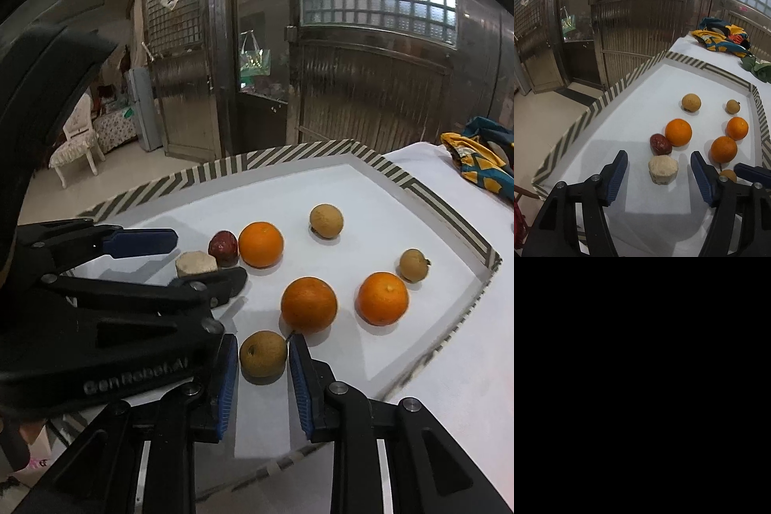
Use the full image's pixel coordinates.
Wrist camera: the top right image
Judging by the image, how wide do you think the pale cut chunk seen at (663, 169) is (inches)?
1.1 inches.

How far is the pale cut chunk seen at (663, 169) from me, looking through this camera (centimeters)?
11.0 centimeters.

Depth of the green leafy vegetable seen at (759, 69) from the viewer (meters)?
0.308 meters.

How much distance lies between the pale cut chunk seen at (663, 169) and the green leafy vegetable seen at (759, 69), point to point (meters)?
0.462 meters.

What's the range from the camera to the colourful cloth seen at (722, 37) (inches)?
15.3 inches.

